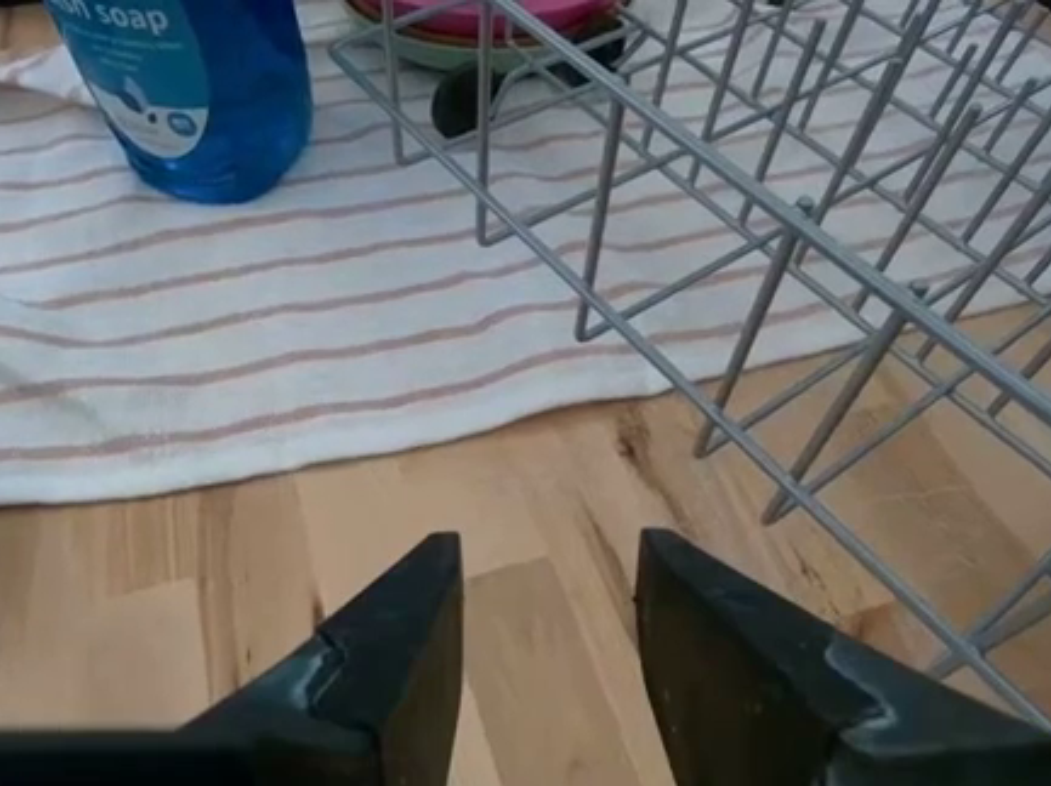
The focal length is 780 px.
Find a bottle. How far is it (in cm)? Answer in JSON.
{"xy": [190, 64], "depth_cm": 34.8}
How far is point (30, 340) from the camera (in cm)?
34.0
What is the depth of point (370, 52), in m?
0.496
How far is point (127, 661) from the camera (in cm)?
27.5
